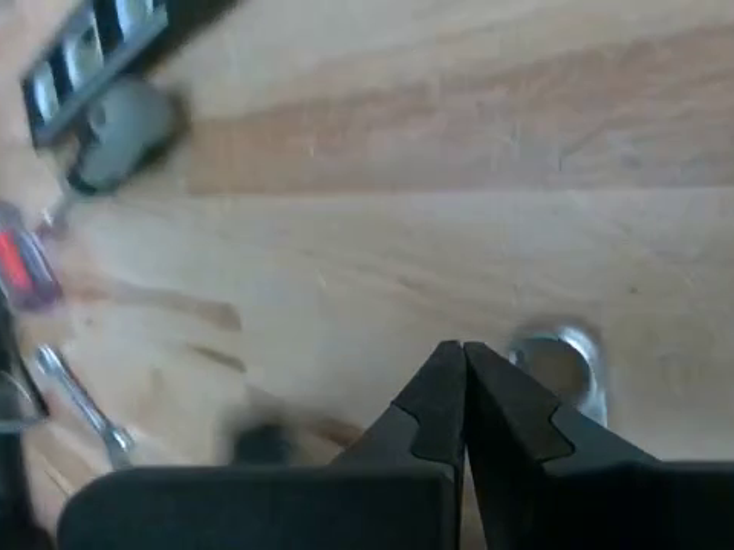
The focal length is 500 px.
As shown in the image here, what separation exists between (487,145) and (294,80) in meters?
0.077

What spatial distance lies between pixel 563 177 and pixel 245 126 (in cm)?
12.3

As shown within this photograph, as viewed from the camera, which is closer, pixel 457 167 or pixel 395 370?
pixel 457 167

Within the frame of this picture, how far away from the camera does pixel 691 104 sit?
0.290 ft

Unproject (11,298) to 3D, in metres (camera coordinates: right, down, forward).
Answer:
(-0.234, 0.016, 0.354)

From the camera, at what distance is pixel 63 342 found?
0.380 m

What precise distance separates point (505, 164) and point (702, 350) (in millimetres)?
59

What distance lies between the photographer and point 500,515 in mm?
73

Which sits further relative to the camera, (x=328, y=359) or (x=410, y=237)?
(x=328, y=359)

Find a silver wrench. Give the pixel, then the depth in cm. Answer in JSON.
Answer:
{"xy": [565, 364], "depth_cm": 11.4}

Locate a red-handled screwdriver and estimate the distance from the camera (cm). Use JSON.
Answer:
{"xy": [11, 252], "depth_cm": 36.0}

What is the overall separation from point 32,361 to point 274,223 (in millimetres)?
370

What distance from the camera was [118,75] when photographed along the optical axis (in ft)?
0.766

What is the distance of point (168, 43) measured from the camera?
0.210 meters

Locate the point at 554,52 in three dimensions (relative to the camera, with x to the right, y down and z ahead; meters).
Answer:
(0.041, -0.049, 0.105)

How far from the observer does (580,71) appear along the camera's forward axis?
10.2 centimetres

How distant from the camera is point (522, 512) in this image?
6.3 cm

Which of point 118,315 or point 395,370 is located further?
point 118,315

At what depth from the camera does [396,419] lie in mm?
69
